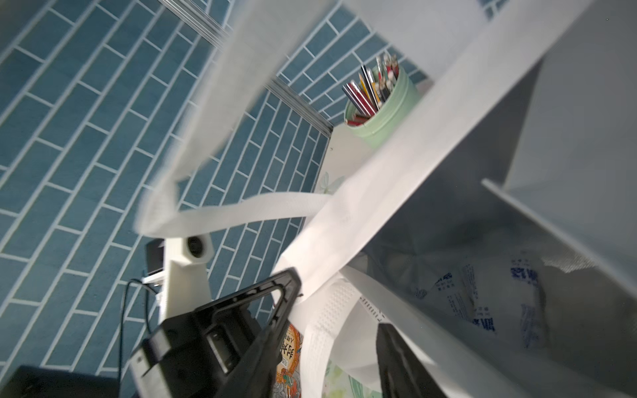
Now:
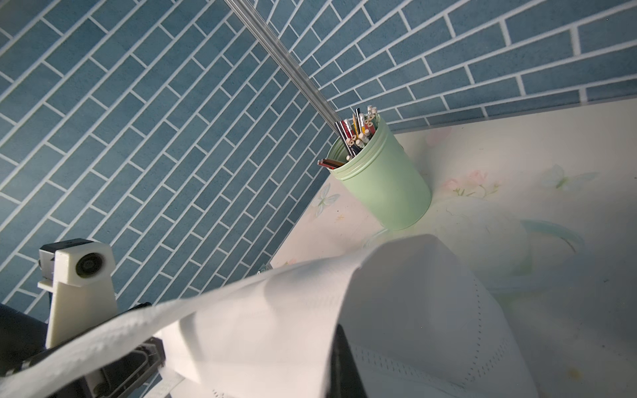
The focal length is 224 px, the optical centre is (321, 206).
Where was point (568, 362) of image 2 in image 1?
out of view
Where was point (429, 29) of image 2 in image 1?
out of view
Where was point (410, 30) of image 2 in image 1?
out of view
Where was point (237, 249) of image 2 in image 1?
[247, 271]
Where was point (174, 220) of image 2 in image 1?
hidden
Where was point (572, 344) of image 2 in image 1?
out of view
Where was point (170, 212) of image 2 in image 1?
hidden
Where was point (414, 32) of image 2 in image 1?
out of view
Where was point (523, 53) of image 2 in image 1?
out of view
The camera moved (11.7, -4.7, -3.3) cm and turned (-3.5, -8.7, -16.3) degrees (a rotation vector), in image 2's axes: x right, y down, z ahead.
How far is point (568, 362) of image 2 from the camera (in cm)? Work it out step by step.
Same point in image 1: out of view, so can't triangulate
Depth by eye ≈ 18.3 cm
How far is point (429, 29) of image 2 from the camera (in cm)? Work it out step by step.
Same point in image 1: out of view, so can't triangulate
Depth by eye ≈ 36.4 cm
